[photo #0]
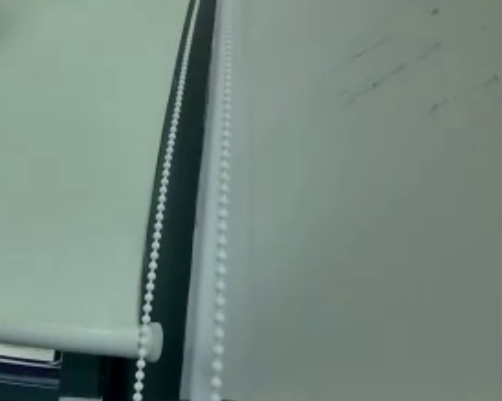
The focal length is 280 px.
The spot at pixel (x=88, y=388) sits 14 cm from the camera.
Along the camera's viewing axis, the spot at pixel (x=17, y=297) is 11 cm out.
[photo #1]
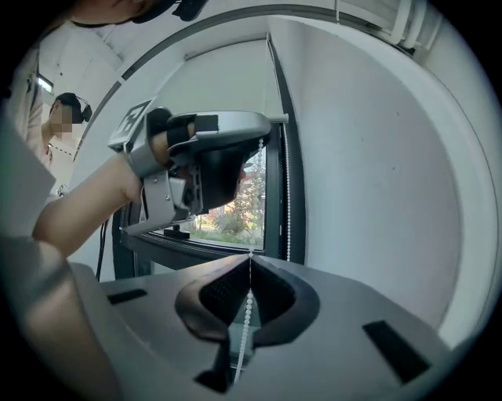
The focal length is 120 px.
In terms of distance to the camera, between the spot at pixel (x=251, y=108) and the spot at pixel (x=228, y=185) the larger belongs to the spot at pixel (x=251, y=108).
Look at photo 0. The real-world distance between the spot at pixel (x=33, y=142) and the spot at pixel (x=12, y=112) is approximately 3 cm.
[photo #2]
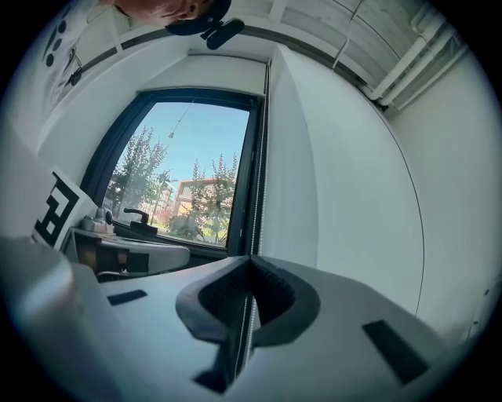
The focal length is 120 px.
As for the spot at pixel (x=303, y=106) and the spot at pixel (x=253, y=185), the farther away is the spot at pixel (x=253, y=185).
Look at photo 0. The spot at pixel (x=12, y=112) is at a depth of 14 cm.
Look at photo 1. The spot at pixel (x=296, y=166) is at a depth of 25 cm.
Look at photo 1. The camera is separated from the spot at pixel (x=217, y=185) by 14 cm.
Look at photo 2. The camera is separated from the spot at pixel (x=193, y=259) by 31 cm.
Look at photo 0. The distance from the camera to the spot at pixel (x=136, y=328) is 14 cm.
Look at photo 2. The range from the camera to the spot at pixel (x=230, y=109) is 51 cm.
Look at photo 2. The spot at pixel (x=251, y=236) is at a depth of 32 cm.
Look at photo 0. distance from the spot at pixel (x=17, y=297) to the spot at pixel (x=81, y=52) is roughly 19 cm
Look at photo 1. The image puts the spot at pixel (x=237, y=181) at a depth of 14 cm.
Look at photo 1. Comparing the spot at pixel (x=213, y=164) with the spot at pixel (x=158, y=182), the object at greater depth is the spot at pixel (x=213, y=164).
